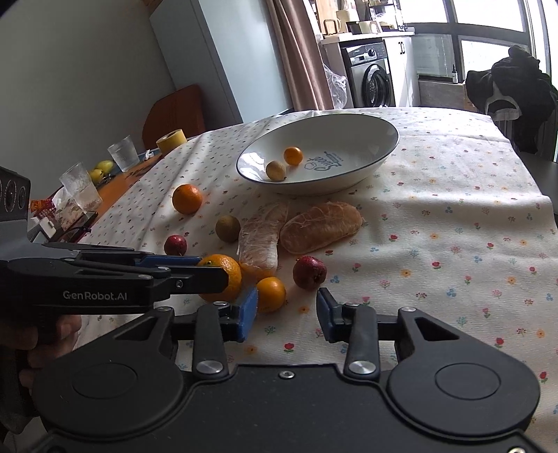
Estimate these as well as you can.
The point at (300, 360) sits 6.0 in from the camera.
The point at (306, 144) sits 14.9 in from the camera.
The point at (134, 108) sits 45.7 in from the camera.
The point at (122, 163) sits 27.5 in from the camera.
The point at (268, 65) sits 42.3 in from the camera.
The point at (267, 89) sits 44.2 in from the camera.
